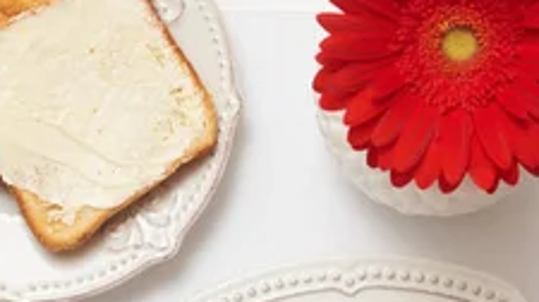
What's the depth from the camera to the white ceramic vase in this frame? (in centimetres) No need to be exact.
86
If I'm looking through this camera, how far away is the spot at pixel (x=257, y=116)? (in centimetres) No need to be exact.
90
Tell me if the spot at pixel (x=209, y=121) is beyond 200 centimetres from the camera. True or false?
false
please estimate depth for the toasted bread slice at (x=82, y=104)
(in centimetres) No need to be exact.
88
